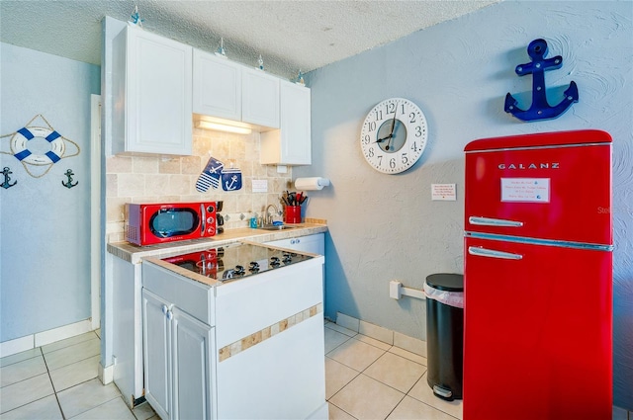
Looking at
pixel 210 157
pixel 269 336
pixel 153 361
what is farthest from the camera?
pixel 210 157

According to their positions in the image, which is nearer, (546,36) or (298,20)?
(546,36)

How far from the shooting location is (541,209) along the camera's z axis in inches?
54.4

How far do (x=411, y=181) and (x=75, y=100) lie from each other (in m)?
2.98

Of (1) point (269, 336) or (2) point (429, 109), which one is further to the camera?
(2) point (429, 109)

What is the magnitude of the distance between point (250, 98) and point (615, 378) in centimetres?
301

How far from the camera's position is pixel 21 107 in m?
2.43

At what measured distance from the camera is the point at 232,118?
8.01ft

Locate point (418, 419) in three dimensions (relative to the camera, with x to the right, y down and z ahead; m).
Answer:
(0.58, 1.20, 1.75)

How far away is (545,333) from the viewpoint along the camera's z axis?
1385mm

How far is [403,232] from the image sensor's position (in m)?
2.47

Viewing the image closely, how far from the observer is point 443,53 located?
2.21m

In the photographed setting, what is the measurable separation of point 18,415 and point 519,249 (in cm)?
290

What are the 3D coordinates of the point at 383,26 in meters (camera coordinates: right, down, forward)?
(0.49, -1.35, 2.25)

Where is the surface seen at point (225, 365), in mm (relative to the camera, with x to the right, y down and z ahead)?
(-371, 630, 1242)

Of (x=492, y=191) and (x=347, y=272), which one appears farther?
(x=347, y=272)

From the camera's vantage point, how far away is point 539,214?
54.6 inches

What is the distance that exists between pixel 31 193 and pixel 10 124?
0.55 metres

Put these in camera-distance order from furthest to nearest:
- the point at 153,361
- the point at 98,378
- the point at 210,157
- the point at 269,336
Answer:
the point at 210,157 → the point at 98,378 → the point at 153,361 → the point at 269,336

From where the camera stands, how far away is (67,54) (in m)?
2.55

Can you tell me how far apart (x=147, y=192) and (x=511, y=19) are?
9.01 ft

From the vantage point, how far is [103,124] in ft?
6.77

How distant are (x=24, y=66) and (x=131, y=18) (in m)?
1.15
